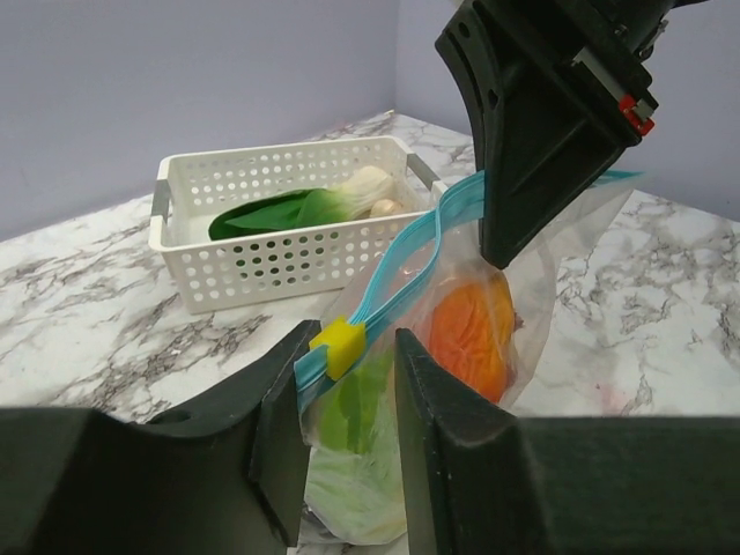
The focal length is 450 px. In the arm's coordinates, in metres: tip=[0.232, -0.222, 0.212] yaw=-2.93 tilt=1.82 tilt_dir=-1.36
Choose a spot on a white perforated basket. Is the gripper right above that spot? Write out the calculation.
White perforated basket: at (235, 272)
Spot straight below the gripper: (353, 340)
Gap right in the picture ≈ -0.121 m
Gap up in the picture ≈ 0.238 m
Picture right, in the arm's axes = (cos(yaw), sin(yaw)) = (cos(-2.93), sin(-2.93)) = (-0.978, -0.210)
Picture up, in the arm's axes = (-sin(yaw), cos(yaw)) = (0.210, -0.978)
Move = gap right × picture right + gap up × picture up = -0.121 × (-0.978, -0.210) + 0.238 × (0.210, -0.978) = (0.168, -0.207) m
Goal = tip + move = (0.232, -0.222) + (0.168, -0.207) = (0.400, -0.429) m
Distance to move = √(0.168² + (-0.207)²) = 0.267 m
Lined up (within 0.02 m)? 0.267 ≥ 0.02, so no
